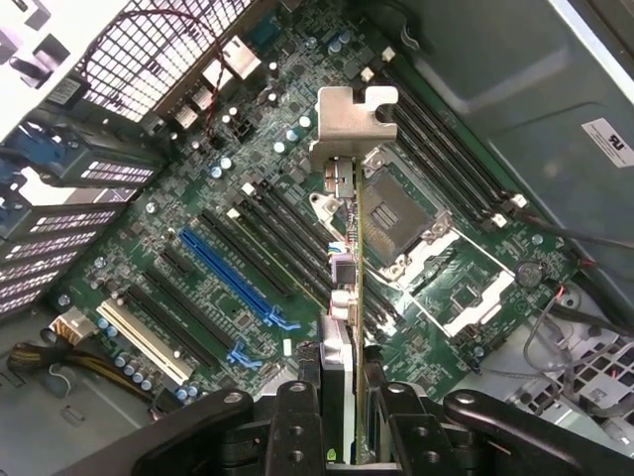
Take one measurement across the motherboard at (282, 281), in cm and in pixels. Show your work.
Physical size ≈ 30.5 cm
Endpoints: (173, 391), (451, 113)
Apparent size = √((451 - 173)² + (391 - 113)²) = 393 px
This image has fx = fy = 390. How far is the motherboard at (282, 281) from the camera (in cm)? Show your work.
Distance = focal length · physical size / apparent size = 390 · 30.5 / 393 = 30.3 cm
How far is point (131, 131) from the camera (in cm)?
25.0
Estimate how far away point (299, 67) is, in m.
0.285
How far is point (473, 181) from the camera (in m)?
0.296
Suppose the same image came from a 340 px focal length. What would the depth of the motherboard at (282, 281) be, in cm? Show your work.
Distance = focal length · physical size / apparent size = 340 · 30.5 / 393 = 26.4 cm
